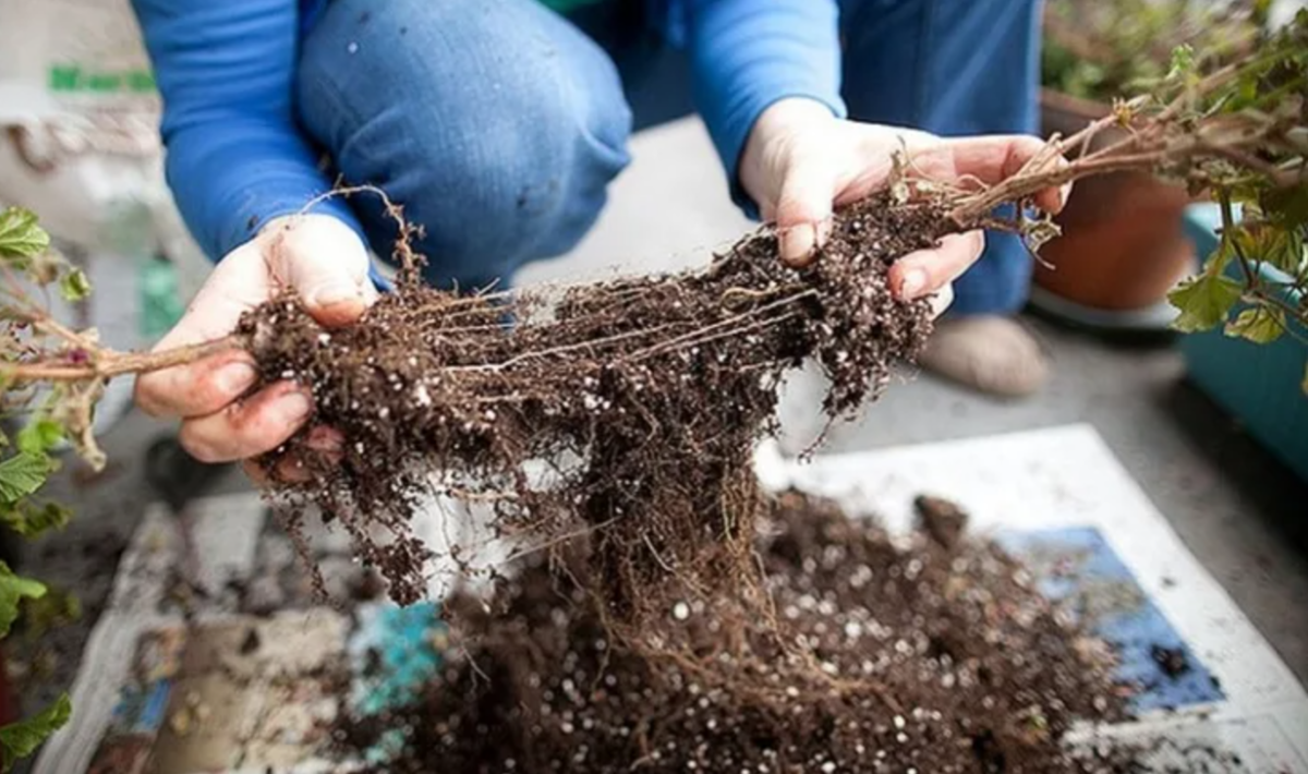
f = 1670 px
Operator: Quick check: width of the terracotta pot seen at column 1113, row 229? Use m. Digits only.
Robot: 0.17
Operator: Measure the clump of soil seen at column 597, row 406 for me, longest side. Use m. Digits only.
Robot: 0.33
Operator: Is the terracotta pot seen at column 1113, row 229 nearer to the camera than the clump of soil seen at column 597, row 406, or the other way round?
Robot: clump of soil
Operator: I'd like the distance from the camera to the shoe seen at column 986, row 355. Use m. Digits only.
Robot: 1.27
